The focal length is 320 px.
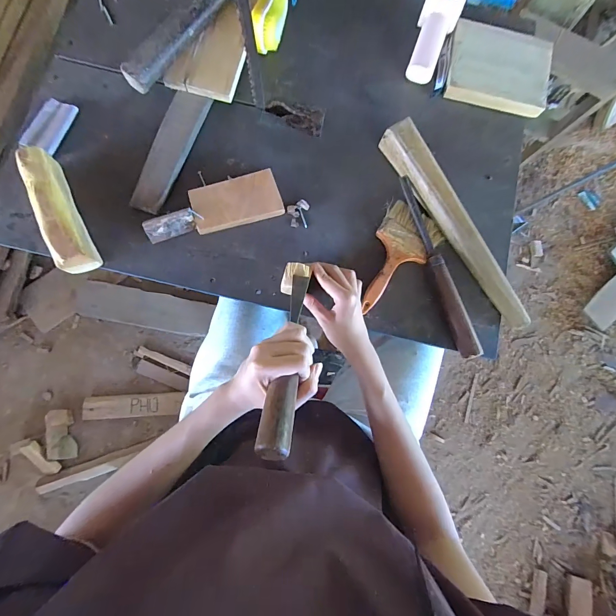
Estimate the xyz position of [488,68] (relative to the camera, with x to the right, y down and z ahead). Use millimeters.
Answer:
(314, -416, 562)

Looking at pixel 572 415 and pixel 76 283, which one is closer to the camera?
pixel 76 283

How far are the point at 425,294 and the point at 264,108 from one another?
1.315 ft

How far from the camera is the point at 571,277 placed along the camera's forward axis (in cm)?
139.7

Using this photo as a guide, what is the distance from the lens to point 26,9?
3.463ft

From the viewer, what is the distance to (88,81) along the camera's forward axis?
504 millimetres

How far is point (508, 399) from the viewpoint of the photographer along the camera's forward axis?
1.276 metres

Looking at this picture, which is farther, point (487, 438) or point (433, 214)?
point (487, 438)

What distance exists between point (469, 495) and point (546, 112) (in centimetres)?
152.1

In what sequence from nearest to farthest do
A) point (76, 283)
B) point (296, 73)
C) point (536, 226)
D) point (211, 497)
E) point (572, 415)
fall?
1. point (211, 497)
2. point (296, 73)
3. point (76, 283)
4. point (572, 415)
5. point (536, 226)

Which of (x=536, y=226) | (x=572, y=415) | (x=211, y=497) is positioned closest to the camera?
(x=211, y=497)

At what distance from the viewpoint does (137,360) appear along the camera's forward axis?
45.42 inches

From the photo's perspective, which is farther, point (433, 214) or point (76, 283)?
point (76, 283)

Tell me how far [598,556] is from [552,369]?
682 mm

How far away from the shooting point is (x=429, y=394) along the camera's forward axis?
0.544 metres

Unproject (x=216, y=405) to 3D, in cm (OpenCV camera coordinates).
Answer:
(-10.5, 11.2, 37.1)

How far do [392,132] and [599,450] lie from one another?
154.1 centimetres

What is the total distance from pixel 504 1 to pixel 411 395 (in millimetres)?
483

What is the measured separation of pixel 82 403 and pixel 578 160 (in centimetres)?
228.5

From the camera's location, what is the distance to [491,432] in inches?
48.95

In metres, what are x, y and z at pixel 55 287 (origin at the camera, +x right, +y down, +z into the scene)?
(-0.890, -0.071, 1.140)

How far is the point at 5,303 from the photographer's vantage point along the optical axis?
3.524ft

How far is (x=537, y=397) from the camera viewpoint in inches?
50.60
